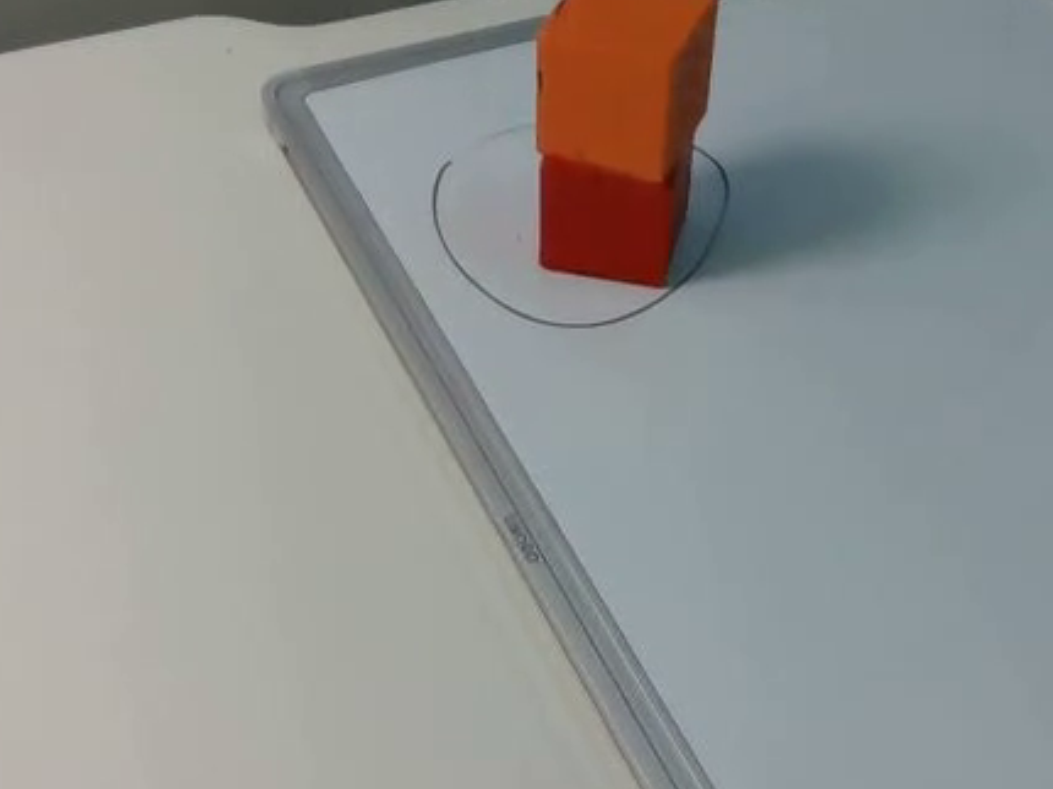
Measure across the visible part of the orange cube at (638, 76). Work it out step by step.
Actual span ≈ 6.3 cm
Edges: (538, 57), (706, 90)
Span in the image = sqrt((706 - 538)^2 + (90 - 57)^2) = 171 px
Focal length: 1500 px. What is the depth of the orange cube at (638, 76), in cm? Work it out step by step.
Distance = focal length * actual span / span in the image = 1500 * 6.3 / 171 = 55.3 cm
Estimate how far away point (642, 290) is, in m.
0.587
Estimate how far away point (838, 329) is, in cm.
57.3
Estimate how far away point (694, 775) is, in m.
0.447
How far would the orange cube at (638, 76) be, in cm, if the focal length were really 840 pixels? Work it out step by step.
Distance = focal length * actual span / span in the image = 840 * 6.3 / 171 = 30.9 cm
